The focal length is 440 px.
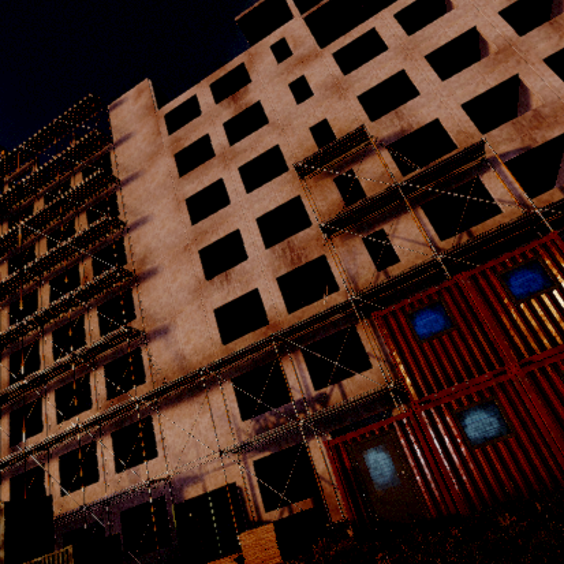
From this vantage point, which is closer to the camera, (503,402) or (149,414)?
(503,402)

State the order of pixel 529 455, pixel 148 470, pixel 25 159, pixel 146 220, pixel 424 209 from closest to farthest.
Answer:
pixel 529 455, pixel 148 470, pixel 424 209, pixel 146 220, pixel 25 159

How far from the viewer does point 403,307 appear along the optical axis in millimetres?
11927

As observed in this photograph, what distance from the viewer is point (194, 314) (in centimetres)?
2447

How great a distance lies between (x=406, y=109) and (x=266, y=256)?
10653mm

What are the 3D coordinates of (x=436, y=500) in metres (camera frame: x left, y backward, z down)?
(-3.50, -10.31, 4.97)

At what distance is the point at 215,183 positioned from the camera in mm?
27138

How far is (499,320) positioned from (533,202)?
8.89 metres

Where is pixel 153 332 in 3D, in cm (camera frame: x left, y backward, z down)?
(751, -2527, 290)

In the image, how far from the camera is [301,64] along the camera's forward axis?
88.5 feet

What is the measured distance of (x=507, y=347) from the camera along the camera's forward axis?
10.6 meters

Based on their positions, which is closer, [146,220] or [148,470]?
[148,470]

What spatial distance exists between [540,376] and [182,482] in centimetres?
1756

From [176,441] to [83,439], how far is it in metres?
6.49

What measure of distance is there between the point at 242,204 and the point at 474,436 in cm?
1849

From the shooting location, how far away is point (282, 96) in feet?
88.0

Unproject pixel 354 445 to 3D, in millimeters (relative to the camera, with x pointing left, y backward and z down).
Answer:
(-1813, -11335, 4140)

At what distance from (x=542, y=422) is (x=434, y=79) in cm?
1896

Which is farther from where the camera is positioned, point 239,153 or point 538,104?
point 239,153

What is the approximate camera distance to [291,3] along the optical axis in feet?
96.1

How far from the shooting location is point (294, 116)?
2592 centimetres

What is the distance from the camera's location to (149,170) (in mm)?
29768

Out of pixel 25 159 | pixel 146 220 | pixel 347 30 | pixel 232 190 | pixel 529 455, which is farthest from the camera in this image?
pixel 25 159
